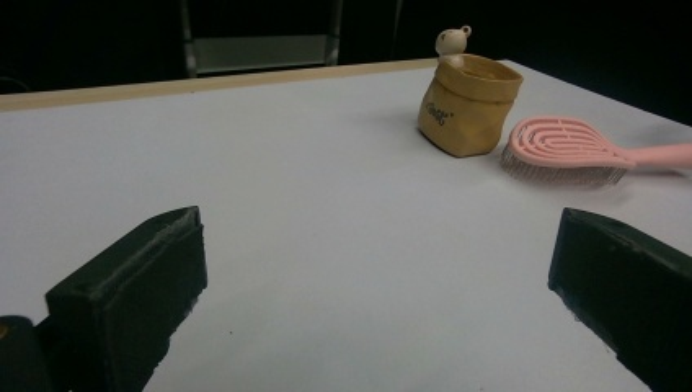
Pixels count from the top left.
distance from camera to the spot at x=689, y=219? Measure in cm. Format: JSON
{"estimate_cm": 31.1}
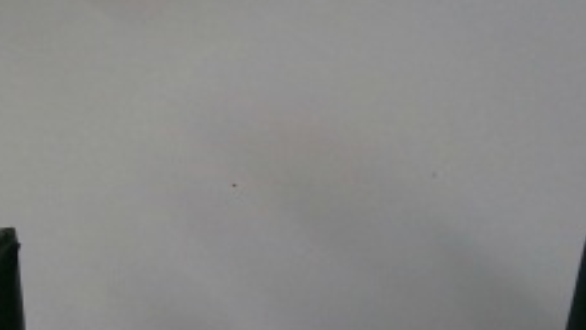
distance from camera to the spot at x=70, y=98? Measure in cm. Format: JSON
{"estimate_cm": 21.7}
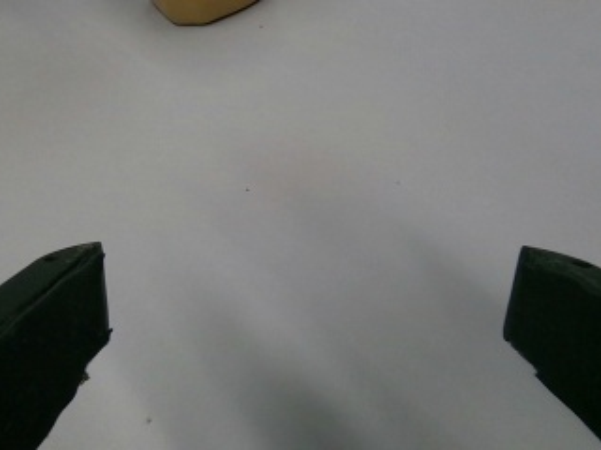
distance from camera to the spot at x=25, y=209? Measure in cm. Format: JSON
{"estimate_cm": 17.7}
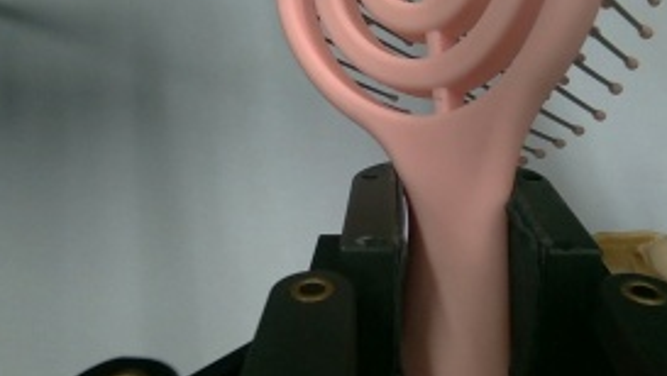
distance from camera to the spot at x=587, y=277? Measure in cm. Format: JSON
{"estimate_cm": 6.7}
